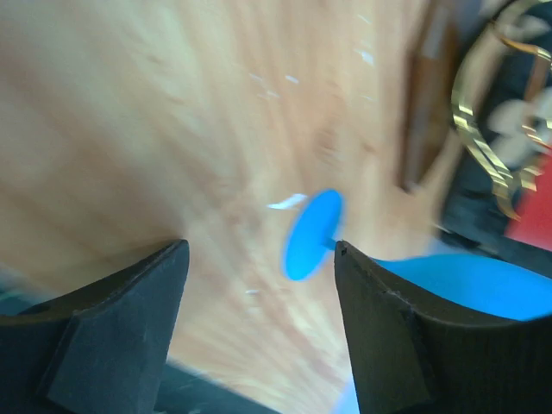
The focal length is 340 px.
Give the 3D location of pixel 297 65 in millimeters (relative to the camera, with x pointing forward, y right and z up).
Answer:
(162, 12, 68)

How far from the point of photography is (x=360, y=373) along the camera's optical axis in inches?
4.22

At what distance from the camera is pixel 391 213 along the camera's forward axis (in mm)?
389

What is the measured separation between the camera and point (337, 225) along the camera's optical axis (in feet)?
0.913

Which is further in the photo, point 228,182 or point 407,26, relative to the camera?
point 407,26

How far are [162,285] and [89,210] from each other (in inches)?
1.38

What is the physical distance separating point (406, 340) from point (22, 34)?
11.3 centimetres

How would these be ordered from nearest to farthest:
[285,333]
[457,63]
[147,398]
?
1. [147,398]
2. [285,333]
3. [457,63]

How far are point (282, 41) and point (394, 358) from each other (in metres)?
0.131

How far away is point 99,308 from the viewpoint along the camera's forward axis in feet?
0.249

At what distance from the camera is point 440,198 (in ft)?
1.940

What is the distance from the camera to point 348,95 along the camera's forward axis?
0.211 metres

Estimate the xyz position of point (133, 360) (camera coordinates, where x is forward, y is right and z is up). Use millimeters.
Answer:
(93, -39, -43)

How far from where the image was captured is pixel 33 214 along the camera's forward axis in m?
0.098

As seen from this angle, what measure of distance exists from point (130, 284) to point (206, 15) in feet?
0.301

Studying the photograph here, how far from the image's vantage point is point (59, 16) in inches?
3.32

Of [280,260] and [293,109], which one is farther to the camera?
[280,260]
